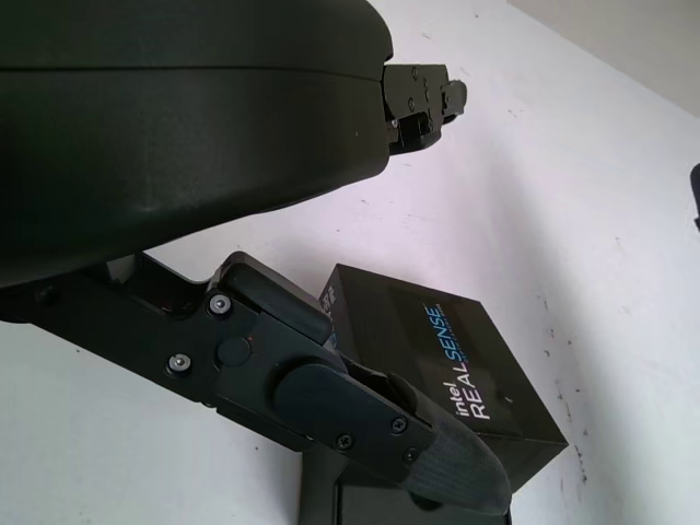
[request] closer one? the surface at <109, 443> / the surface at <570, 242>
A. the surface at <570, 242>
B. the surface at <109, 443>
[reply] B
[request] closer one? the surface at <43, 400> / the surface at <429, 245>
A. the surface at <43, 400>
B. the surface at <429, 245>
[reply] A
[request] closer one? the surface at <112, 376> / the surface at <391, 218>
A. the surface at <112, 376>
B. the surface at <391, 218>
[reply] A
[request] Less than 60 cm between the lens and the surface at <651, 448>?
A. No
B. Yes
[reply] B
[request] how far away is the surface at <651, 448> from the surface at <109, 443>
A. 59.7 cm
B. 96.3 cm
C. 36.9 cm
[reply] C
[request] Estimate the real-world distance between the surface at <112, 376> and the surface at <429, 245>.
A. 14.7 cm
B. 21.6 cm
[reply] B
